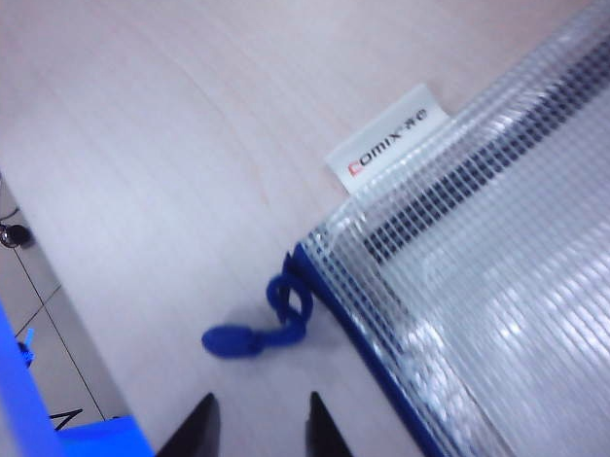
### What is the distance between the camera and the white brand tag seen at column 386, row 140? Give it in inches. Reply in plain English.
From the viewpoint of this photo, the white brand tag seen at column 386, row 140 is 6.2 inches away.

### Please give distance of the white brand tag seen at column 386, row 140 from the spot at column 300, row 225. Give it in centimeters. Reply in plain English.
Straight-line distance, the white brand tag seen at column 386, row 140 to the spot at column 300, row 225: 4.4 centimeters.

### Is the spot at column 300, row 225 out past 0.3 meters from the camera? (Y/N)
N

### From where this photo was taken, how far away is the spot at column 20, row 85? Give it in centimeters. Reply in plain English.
Measured from the camera, the spot at column 20, row 85 is 24.9 centimeters away.

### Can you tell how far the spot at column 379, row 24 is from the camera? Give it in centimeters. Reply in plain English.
In camera coordinates, the spot at column 379, row 24 has a depth of 16.9 centimeters.

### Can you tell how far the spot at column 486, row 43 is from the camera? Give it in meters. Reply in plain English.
The depth of the spot at column 486, row 43 is 0.151 meters.

